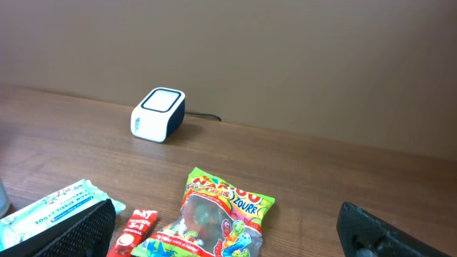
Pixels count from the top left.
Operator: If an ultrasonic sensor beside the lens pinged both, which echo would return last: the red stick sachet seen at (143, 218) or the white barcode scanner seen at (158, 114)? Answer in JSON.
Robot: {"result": "the white barcode scanner"}
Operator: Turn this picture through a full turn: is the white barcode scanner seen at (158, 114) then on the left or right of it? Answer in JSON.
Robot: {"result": "left"}
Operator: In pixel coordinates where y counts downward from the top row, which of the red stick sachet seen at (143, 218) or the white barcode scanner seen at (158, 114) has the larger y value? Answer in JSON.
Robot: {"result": "the red stick sachet"}
